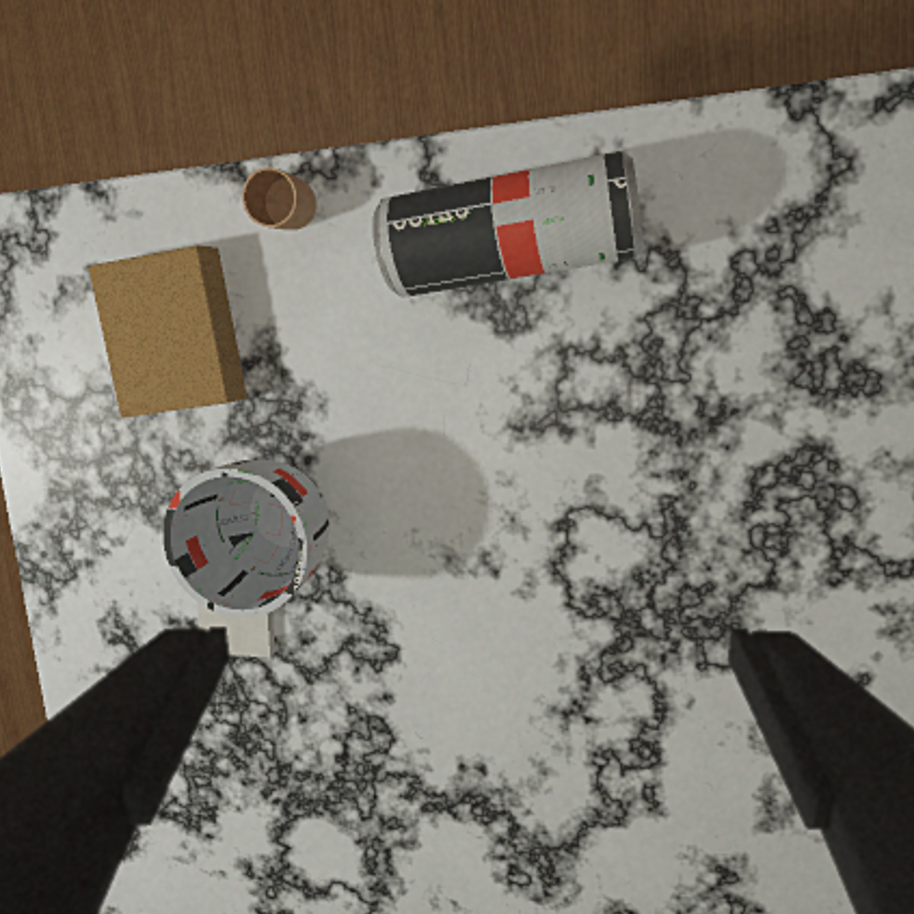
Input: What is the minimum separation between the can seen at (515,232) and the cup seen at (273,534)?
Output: 116 millimetres
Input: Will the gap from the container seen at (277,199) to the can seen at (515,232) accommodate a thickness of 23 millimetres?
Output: yep
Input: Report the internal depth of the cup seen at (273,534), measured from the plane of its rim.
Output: 67 millimetres
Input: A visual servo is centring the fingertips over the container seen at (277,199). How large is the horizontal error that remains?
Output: 201 millimetres
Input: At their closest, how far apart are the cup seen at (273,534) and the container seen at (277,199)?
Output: 129 millimetres
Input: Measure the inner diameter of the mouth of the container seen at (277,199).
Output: 29 millimetres
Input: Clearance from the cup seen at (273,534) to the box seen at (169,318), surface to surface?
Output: 36 millimetres
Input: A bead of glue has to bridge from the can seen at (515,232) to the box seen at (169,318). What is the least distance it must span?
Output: 110 millimetres
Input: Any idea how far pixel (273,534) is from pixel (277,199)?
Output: 203 millimetres
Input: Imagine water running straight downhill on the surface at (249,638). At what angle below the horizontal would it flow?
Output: 0 degrees
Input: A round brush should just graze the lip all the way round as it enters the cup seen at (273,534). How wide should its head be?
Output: 75 millimetres
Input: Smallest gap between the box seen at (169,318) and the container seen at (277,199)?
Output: 38 millimetres
